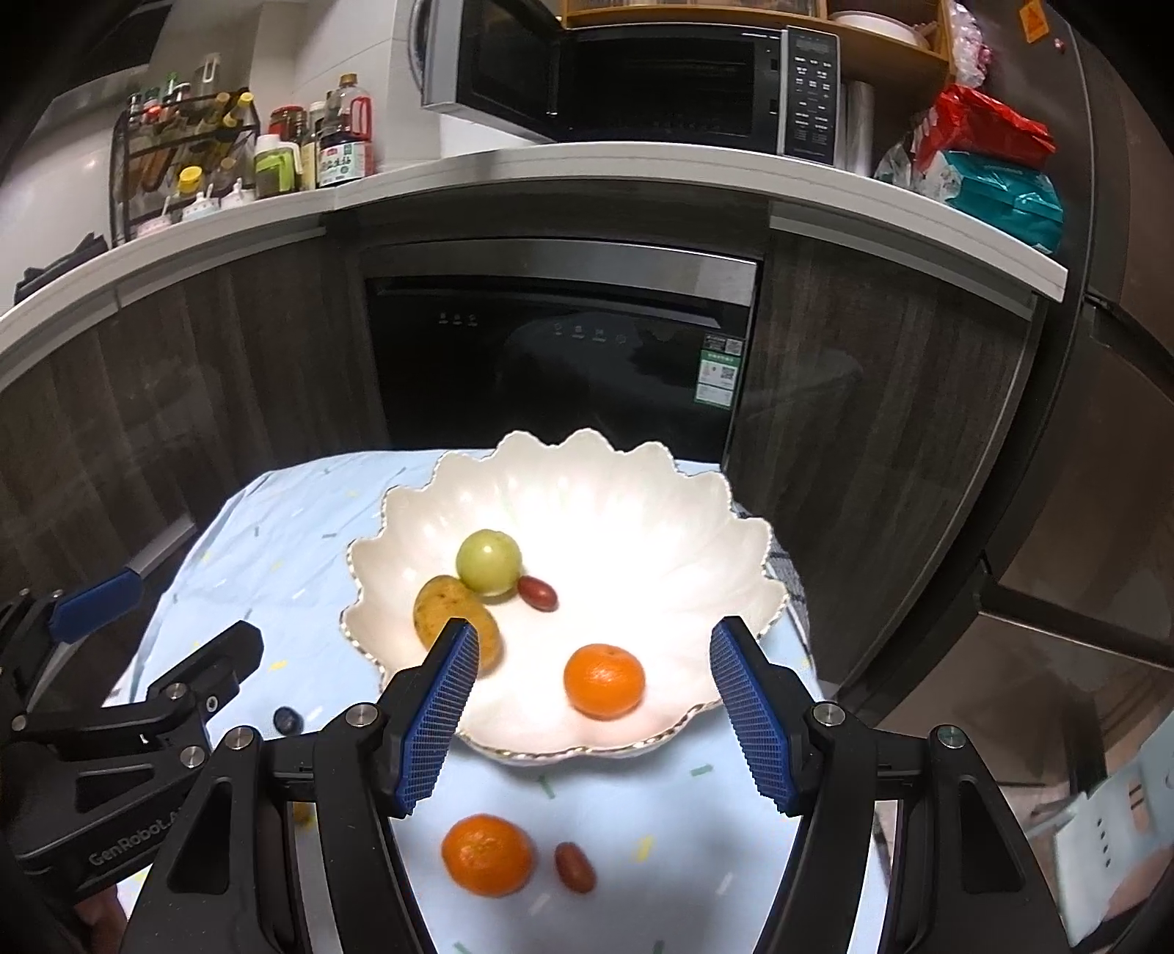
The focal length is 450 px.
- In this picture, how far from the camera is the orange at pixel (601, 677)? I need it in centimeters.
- 23.5 centimeters
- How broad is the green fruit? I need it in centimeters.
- 4.6 centimeters
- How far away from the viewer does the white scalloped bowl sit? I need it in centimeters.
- 35.9 centimeters
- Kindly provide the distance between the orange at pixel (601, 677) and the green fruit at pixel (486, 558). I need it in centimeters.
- 11.6 centimeters
